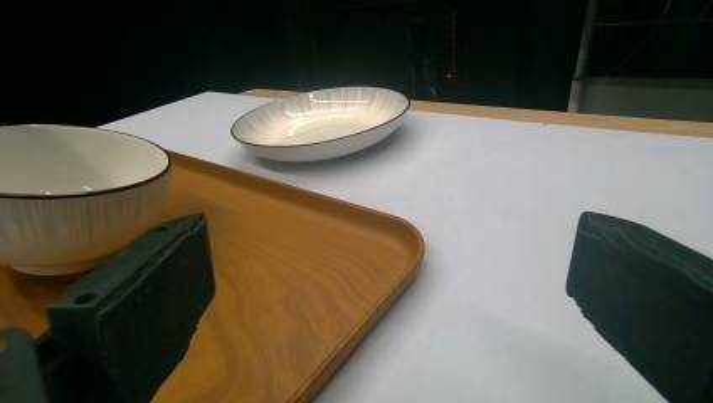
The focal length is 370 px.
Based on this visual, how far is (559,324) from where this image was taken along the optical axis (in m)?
0.160

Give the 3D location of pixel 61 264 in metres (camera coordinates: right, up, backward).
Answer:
(-0.161, -0.035, -0.199)

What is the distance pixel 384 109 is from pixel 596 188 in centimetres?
21.4

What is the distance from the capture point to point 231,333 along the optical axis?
174 millimetres

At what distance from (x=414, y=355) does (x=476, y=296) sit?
46 mm

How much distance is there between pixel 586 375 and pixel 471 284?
6.1cm

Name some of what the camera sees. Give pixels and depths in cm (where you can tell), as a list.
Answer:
- bowl (76, 193)
- plate (320, 118): 43.5 cm

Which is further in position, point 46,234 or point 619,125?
point 619,125

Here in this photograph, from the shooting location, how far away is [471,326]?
6.47 inches

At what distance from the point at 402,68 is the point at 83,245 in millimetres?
1251

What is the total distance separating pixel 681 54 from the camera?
52.47 inches

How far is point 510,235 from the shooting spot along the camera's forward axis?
217 millimetres

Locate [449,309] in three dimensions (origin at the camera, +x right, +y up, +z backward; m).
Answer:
(0.045, -0.052, -0.174)

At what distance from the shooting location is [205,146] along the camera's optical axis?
1.366 ft

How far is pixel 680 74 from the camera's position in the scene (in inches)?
53.39

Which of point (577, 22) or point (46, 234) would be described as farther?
point (577, 22)

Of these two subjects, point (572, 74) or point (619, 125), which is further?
point (572, 74)

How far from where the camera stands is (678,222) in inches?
8.22
